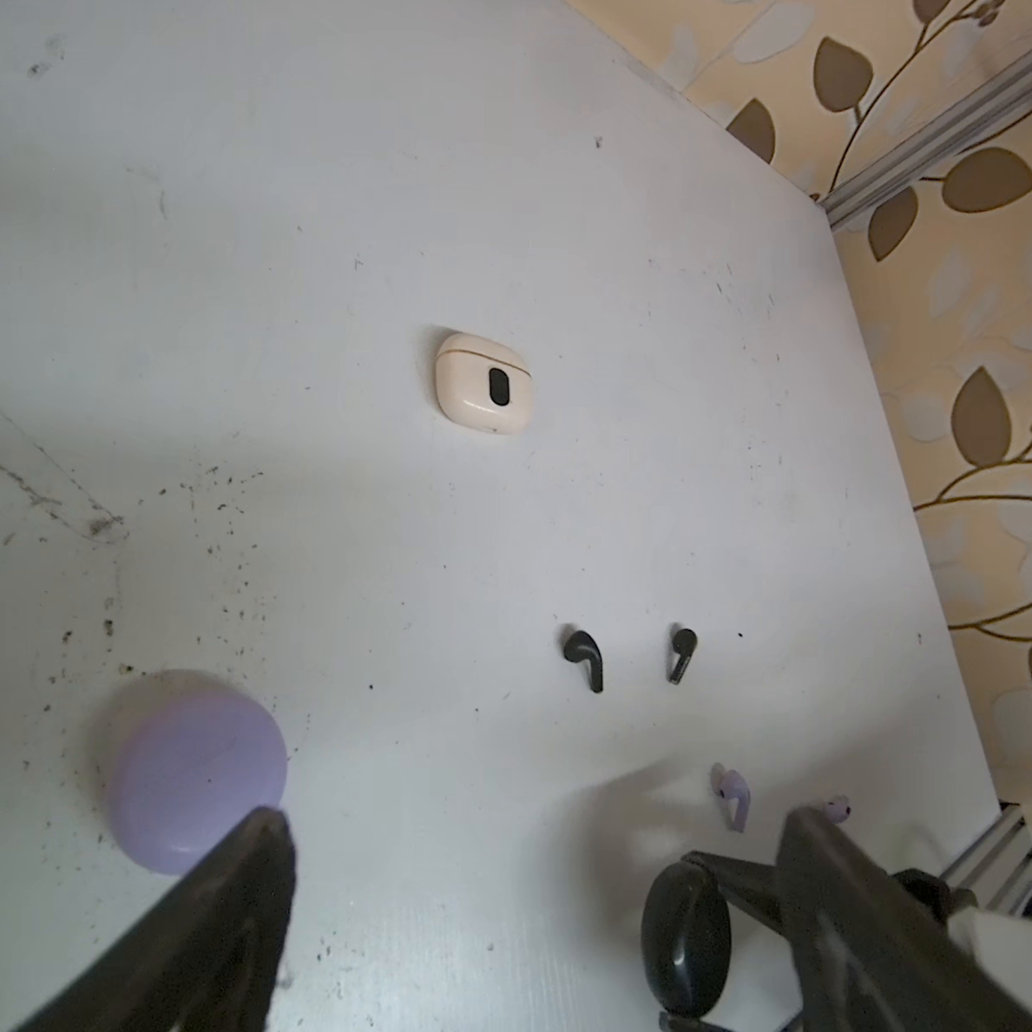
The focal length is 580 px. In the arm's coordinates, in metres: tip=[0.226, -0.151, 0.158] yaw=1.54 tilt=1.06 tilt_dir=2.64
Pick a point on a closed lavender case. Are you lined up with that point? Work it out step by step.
Closed lavender case: pixel (197, 772)
Going straight down, the gripper lands at: (260, 819)
Offset right in the image ≈ -0.026 m
Offset up in the image ≈ 0.013 m
Image right, in the arm's axes = (cos(yaw), sin(yaw)) = (cos(1.54), sin(1.54)) = (0.031, 1.000)
Image up, in the arm's axes = (-sin(yaw), cos(yaw)) = (-1.000, 0.031)
Move = offset right · image right + offset up · image up = -0.026 · (0.031, 1.000) + 0.013 · (-1.000, 0.031) = (-0.014, -0.026) m
Goal = tip + move = (0.226, -0.151) + (-0.014, -0.026) = (0.212, -0.177) m
Length of the move = √((-0.014)² + (-0.026)²) = 0.030 m
Lined up (within 0.02 m)? 0.030 ≥ 0.02, so no
